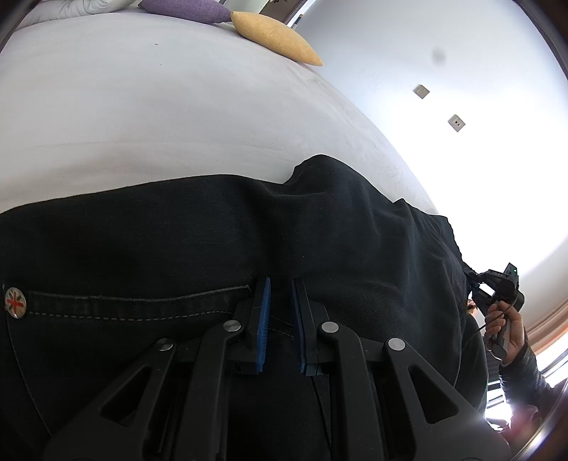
* **distance from camera to pixel x=430, y=122 (inches):** 42
* **pixel x=306, y=363 camera depth (inches):** 3
* **far object pixel x=391, y=59 vs pixel x=325, y=46:** pixel x=325, y=46
* **more remote of pixel x=357, y=363 and pixel x=430, y=101:** pixel x=430, y=101
* **depth to pixel x=313, y=354 (inches):** 3
* **pixel x=391, y=59 to pixel x=313, y=354 straight line (inches):** 77
